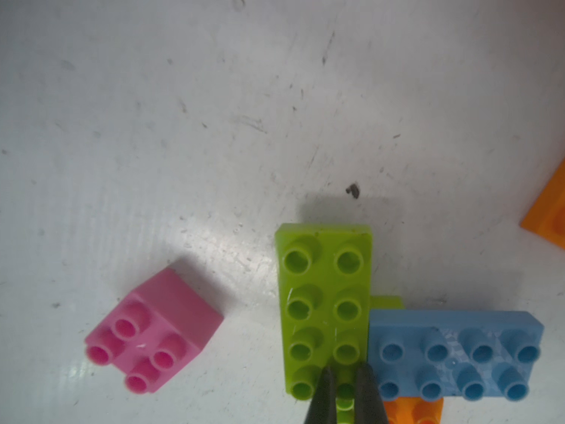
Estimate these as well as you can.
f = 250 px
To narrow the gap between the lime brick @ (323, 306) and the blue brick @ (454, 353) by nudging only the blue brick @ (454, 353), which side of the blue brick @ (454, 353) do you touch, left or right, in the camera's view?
right
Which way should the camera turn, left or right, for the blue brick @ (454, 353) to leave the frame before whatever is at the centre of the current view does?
left
